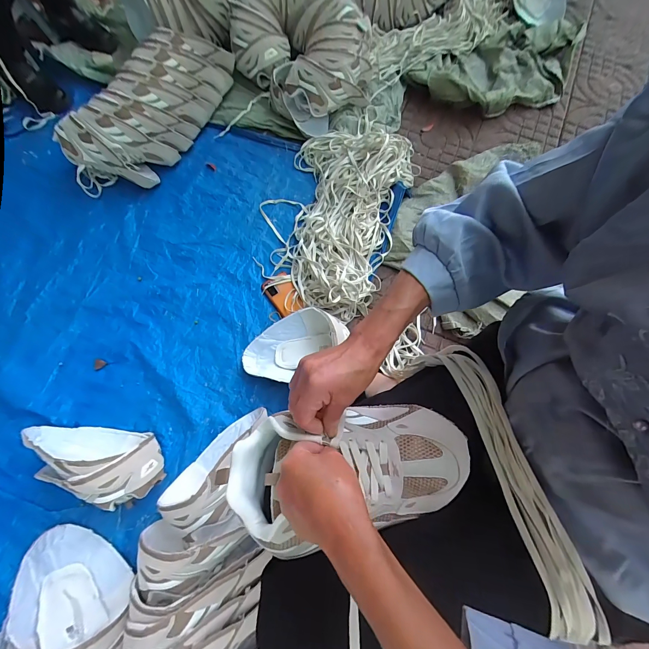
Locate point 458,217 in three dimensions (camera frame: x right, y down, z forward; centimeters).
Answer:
(13.6, -10.9, 31.4)

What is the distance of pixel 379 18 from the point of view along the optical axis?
3.318 ft

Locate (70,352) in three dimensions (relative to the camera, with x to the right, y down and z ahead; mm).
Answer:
(-617, 67, 749)

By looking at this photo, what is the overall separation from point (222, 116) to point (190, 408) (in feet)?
2.889

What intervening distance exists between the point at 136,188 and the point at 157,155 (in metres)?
0.111

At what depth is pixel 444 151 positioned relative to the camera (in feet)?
3.171

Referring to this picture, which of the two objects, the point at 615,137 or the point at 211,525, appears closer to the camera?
the point at 615,137

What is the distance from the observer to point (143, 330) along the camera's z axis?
771 mm

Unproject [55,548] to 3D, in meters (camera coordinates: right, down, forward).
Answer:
(-0.518, 0.431, 0.594)

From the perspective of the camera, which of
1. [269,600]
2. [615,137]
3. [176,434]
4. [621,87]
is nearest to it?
[615,137]

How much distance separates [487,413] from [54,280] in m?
1.019

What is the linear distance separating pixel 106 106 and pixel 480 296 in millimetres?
997

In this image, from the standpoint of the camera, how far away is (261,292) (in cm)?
79.9

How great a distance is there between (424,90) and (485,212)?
945 millimetres

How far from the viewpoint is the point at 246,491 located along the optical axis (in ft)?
1.072

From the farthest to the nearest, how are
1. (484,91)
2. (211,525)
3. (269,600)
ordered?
1. (484,91)
2. (211,525)
3. (269,600)

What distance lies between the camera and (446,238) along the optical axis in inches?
12.33

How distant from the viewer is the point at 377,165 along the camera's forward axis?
0.815 metres

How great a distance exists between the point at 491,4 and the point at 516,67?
0.953 ft

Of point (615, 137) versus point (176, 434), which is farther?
point (176, 434)

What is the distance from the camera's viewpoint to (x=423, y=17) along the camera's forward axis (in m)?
1.058

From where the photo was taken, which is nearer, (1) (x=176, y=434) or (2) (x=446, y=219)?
(2) (x=446, y=219)

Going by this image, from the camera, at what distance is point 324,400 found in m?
0.284
